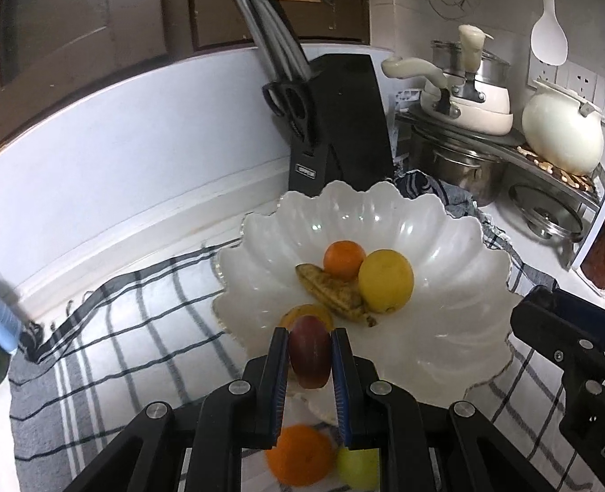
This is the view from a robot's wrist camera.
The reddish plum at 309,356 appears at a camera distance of 4.1 inches.
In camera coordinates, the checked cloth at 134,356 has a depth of 9.5 inches.
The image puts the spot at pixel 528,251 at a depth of 13.0 inches.
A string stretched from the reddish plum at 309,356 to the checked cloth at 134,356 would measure 9.5 inches.
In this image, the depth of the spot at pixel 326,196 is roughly 13.2 inches.
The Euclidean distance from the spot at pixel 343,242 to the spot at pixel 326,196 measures 2.9 inches.
